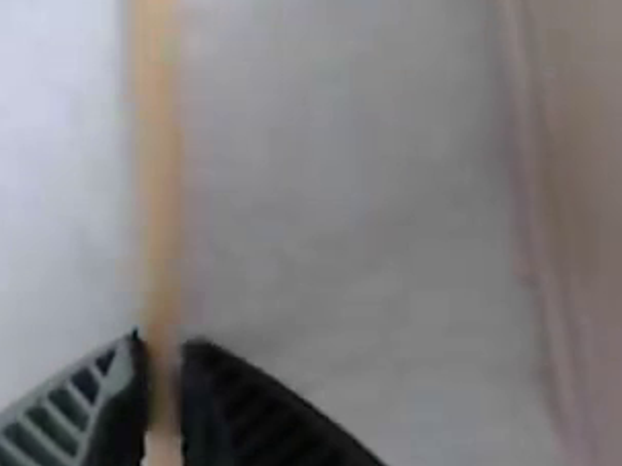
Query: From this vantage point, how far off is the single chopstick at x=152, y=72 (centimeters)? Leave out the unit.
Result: 11.5
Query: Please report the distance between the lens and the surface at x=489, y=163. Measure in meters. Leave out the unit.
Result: 0.119
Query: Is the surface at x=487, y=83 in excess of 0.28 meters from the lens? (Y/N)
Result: N
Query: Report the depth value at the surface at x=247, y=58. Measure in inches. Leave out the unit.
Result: 4.5
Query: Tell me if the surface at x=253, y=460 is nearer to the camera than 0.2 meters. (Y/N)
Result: Y
